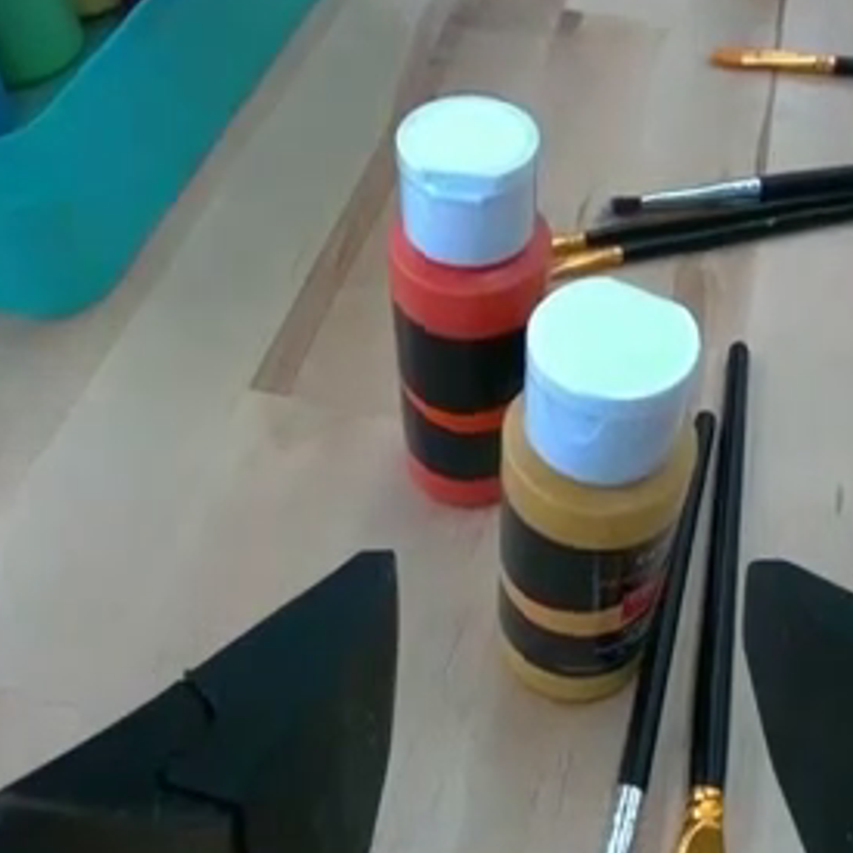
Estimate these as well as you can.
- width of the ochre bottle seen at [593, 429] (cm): 3
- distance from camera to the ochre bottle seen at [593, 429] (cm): 16
